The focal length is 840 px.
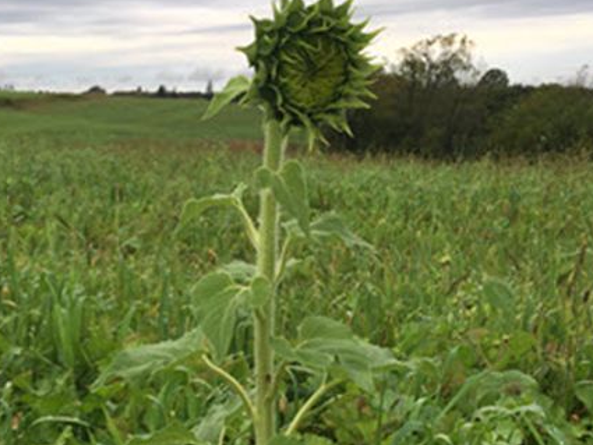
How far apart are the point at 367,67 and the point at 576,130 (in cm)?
2413

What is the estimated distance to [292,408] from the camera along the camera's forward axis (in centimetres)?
269

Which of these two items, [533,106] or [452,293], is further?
[533,106]

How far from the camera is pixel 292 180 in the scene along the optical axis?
131cm

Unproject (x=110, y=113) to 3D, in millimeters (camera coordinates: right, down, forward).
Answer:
(-10869, -6372, 49037)

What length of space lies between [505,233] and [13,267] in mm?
3686

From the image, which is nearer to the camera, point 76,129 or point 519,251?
point 519,251

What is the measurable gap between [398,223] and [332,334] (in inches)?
192

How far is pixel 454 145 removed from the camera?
26.0 m

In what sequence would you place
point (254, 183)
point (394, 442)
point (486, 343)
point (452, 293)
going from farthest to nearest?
point (452, 293) → point (486, 343) → point (394, 442) → point (254, 183)

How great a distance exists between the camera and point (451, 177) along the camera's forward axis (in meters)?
9.46

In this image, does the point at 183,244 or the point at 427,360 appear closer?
the point at 427,360

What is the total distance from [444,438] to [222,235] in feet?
13.2

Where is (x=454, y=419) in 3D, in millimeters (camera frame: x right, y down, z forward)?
(484, 604, 2558)

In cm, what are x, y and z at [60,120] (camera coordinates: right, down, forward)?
(-1231, -532, 4370)

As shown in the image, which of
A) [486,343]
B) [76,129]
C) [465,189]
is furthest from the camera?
[76,129]

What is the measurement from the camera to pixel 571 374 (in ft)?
9.79

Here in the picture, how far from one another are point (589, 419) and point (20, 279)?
2.49 metres

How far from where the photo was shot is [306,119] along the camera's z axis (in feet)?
4.38

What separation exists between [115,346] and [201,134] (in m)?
37.2

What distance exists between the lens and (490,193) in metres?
8.10

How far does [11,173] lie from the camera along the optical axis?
9416 millimetres

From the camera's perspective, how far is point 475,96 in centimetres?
2847
